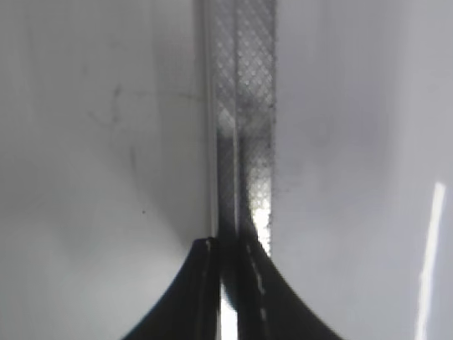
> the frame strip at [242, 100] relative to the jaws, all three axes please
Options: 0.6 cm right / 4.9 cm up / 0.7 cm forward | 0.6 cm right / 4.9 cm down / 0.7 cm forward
0.6 cm right / 4.9 cm up / 0.7 cm forward
